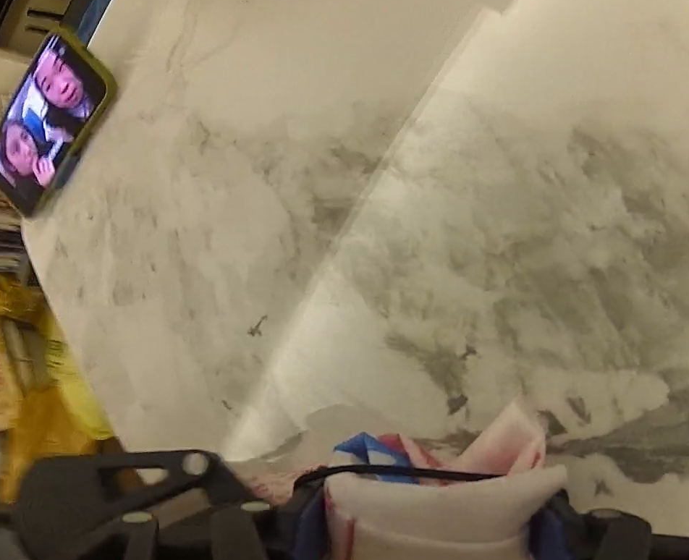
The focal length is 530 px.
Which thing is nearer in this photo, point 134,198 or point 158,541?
point 158,541

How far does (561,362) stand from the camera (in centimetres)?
15.1

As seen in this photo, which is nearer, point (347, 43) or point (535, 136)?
point (535, 136)

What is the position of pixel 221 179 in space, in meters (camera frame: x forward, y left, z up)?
(0.253, 0.060, 0.049)

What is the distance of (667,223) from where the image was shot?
0.136 metres

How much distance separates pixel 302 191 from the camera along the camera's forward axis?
0.220 m

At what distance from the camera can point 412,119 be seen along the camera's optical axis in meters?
0.192

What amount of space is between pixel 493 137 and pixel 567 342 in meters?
0.072

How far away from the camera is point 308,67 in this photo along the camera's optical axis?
0.744ft

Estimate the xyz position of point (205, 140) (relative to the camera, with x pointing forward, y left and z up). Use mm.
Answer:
(265, 72, 73)

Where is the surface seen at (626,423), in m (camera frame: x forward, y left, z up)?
(0.137, -0.081, -0.040)

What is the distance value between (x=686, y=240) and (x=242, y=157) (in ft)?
0.620

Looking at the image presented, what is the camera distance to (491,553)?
0.350ft

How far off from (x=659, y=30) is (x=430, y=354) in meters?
0.135

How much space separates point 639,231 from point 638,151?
0.99 inches

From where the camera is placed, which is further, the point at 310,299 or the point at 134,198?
the point at 134,198

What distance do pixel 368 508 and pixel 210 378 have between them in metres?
0.148

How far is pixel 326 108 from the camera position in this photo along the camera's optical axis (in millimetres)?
217

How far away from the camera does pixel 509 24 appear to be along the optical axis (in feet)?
0.564

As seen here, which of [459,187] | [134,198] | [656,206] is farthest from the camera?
[134,198]

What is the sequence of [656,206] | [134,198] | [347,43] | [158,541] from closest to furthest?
[158,541]
[656,206]
[347,43]
[134,198]

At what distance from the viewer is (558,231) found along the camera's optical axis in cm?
15.6

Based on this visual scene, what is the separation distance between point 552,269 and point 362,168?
0.273ft
